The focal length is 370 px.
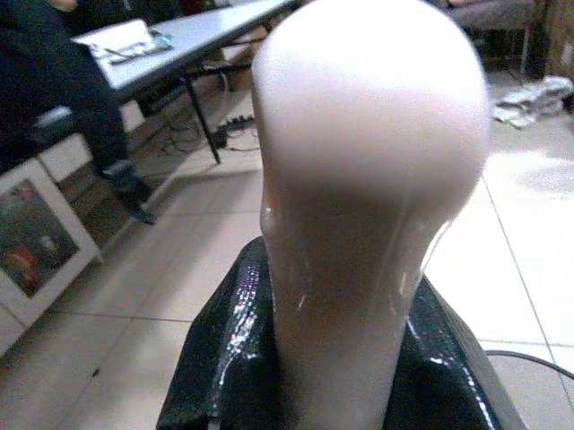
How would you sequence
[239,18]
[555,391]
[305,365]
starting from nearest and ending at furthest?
[305,365], [555,391], [239,18]

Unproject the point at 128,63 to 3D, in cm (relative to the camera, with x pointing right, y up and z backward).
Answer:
(-30.2, 28.9, -68.6)

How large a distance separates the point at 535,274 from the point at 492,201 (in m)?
0.276

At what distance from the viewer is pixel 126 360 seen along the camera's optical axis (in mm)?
890

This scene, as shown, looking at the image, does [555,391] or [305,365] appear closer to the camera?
[305,365]

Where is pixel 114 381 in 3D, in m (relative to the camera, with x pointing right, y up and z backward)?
(-0.409, -0.389, -0.854)

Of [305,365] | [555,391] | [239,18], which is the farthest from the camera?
[239,18]

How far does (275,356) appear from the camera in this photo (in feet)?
0.190

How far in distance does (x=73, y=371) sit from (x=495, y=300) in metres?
1.017

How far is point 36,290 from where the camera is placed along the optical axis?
1049 mm

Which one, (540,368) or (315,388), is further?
(540,368)

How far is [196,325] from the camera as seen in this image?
0.063m

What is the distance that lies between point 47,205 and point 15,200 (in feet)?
0.292

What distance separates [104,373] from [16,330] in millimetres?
320

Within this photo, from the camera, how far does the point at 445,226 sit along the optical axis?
0.060 m

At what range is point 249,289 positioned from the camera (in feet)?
0.205

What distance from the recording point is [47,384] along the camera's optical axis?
2.919 feet

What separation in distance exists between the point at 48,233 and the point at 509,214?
4.356ft

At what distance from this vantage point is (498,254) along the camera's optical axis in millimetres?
895

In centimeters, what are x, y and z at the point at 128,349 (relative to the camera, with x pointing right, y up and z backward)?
(-40.3, -33.8, -91.6)

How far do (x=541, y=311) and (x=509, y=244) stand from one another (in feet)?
0.636

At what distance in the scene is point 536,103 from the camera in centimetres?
132.0

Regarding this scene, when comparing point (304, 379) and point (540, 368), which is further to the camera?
point (540, 368)
